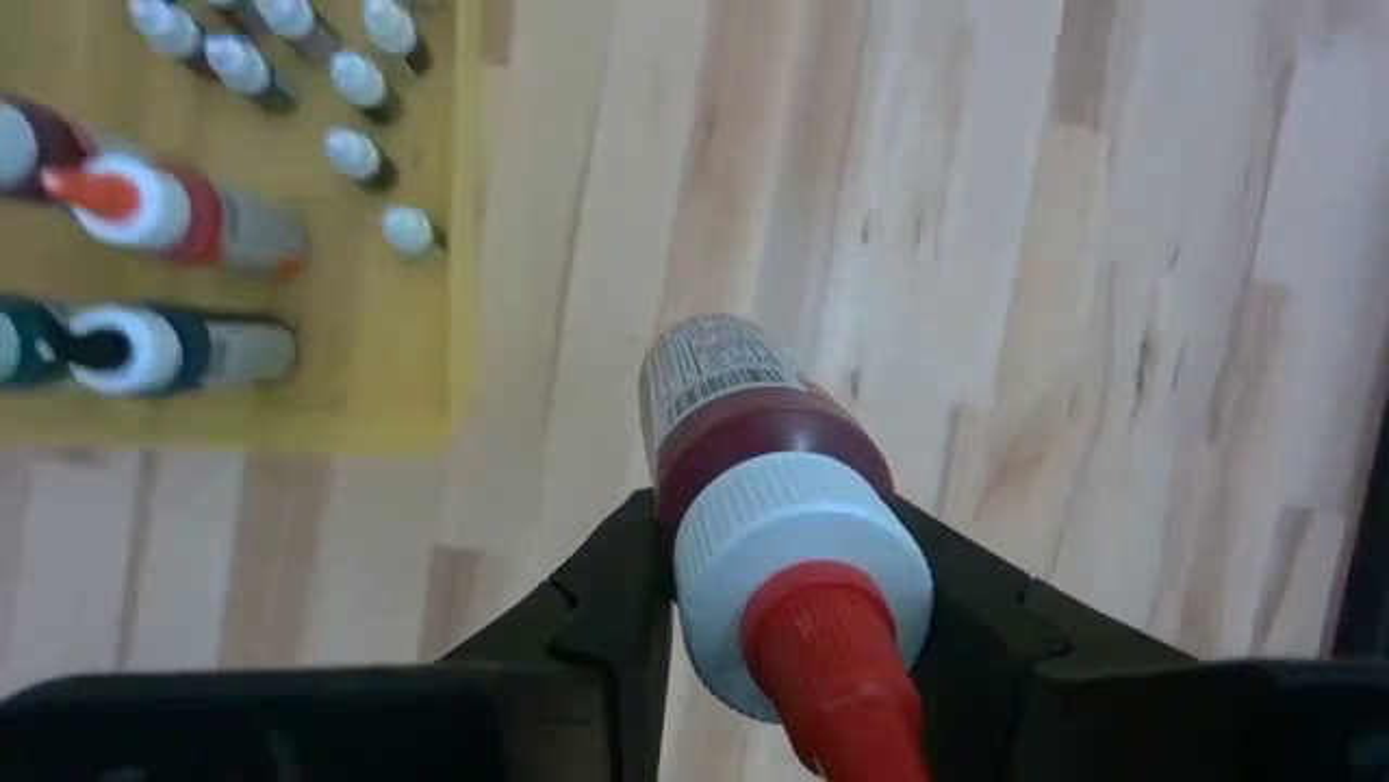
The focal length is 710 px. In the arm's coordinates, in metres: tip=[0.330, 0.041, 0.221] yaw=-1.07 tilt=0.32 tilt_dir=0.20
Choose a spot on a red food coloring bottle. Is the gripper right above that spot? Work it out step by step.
Red food coloring bottle: pixel (756, 444)
Spot straight below the gripper: (764, 513)
Offset right in the image ≈ -0.004 m
Offset up in the image ≈ 0.012 m
Image right, in the arm's axes = (cos(yaw), sin(yaw)) = (cos(-1.07), sin(-1.07)) = (0.480, -0.877)
Image up, in the arm's axes = (-sin(yaw), cos(yaw)) = (0.877, 0.480)
Move = offset right × image right + offset up × image up = -0.004 × (0.480, -0.877) + 0.012 × (0.877, 0.480) = (0.009, 0.009) m
New position = tip + move = (0.330, 0.041) + (0.009, 0.009) = (0.339, 0.050) m
Distance to move = √(0.009² + 0.009²) = 0.013 m
Lined up (within 0.02 m)? 0.013 < 0.02, so yes
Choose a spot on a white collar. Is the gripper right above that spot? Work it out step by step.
White collar: pixel (747, 541)
Spot straight below the gripper: (764, 513)
Offset right in the image ≈ -0.007 m
Offset up in the image ≈ 0.003 m
Image right, in the arm's axes = (cos(yaw), sin(yaw)) = (cos(-1.07), sin(-1.07)) = (0.480, -0.877)
Image up, in the arm's axes = (-sin(yaw), cos(yaw)) = (0.877, 0.480)
Move = offset right × image right + offset up × image up = -0.007 × (0.480, -0.877) + 0.003 × (0.877, 0.480) = (-0.001, 0.008) m
New position = tip + move = (0.330, 0.041) + (-0.001, 0.008) = (0.329, 0.049) m
Distance to move = √((-0.001)² + 0.008²) = 0.008 m
Lined up (within 0.02 m)? 0.008 < 0.02, so yes
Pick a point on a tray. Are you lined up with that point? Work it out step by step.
Tray: pixel (326, 418)
Spot straight below the gripper: (764, 513)
Offset right in the image ≈ -0.161 m
Offset up in the image ≈ -0.004 m
Image right, in the arm's axes = (cos(yaw), sin(yaw)) = (cos(-1.07), sin(-1.07)) = (0.480, -0.877)
Image up, in the arm's axes = (-sin(yaw), cos(yaw)) = (0.877, 0.480)
Move = offset right × image right + offset up × image up = -0.161 × (0.480, -0.877) + (-0.004) × (0.877, 0.480) = (-0.081, 0.139) m
New position = tip + move = (0.330, 0.041) + (-0.081, 0.139) = (0.249, 0.180) m
Distance to move = √((-0.081)² + 0.139²) = 0.161 m
Lined up (within 0.02 m)? 0.161 ≥ 0.02, so no
